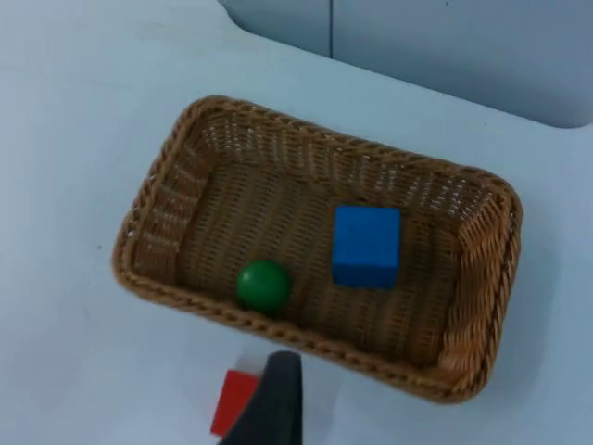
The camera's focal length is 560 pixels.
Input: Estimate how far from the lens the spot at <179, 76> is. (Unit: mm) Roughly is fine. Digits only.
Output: 579
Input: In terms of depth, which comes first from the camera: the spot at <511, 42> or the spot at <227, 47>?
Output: spot at <511, 42>
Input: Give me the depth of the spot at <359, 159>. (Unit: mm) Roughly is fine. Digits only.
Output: 473
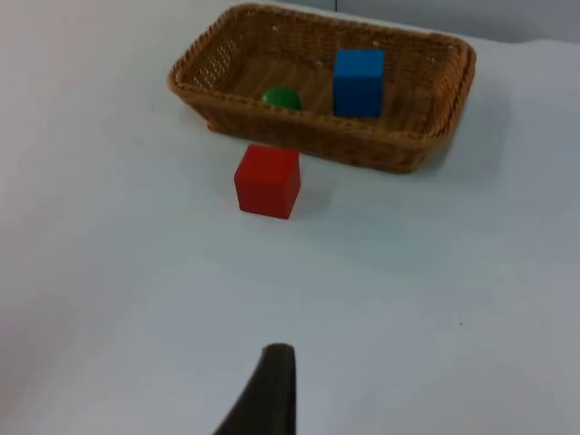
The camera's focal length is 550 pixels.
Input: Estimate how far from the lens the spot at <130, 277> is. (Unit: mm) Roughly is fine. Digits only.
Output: 488
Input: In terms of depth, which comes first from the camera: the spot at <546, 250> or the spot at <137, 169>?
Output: spot at <546, 250>
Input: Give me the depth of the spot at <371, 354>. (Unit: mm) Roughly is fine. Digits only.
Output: 428
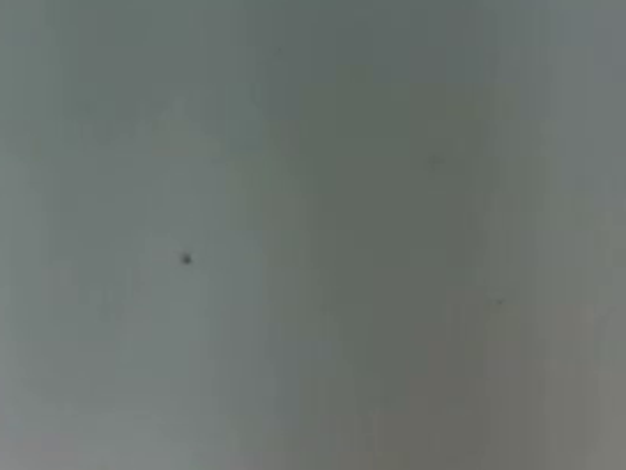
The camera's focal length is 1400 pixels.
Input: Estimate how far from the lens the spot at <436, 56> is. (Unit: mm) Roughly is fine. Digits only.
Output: 341
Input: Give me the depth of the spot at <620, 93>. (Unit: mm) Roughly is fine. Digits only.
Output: 342
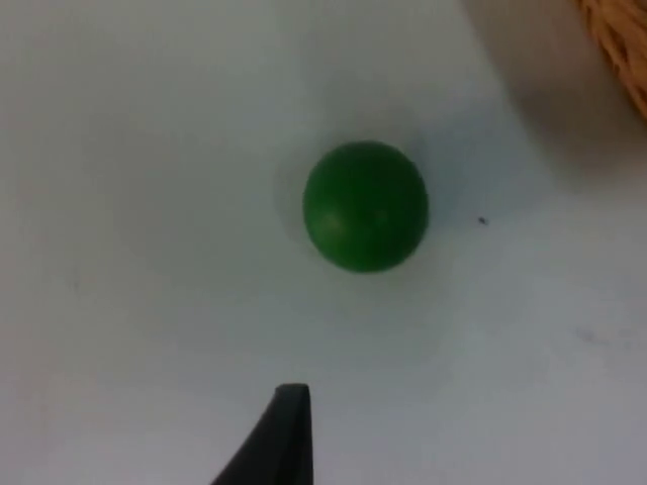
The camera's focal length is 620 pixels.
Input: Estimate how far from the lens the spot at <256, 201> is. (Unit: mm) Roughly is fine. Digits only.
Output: 234
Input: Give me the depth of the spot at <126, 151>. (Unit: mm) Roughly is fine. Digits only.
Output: 231
